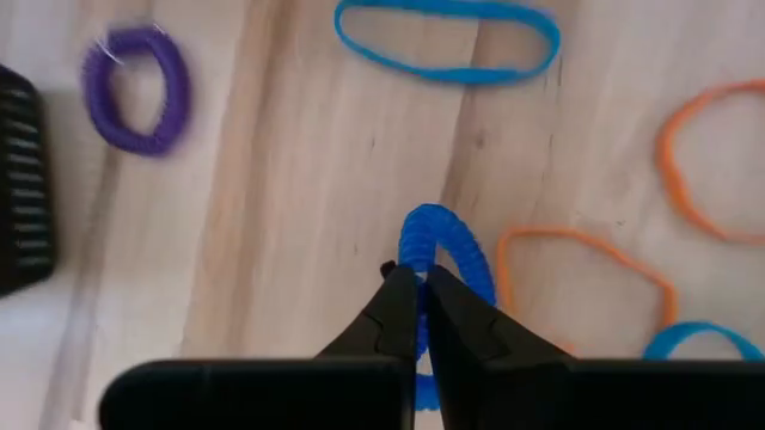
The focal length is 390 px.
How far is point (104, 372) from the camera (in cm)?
17.2
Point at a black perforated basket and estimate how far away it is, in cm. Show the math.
Position in the image: (28, 239)
Edge pixels: (28, 81), (28, 284)
Apparent size = 284 − 81 = 203 px
True size ≈ 8.7 cm
Depth = focal length × true size / apparent size = 390 × 8.7 / 203 = 16.7 cm
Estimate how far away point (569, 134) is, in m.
0.137
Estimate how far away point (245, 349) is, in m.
0.160
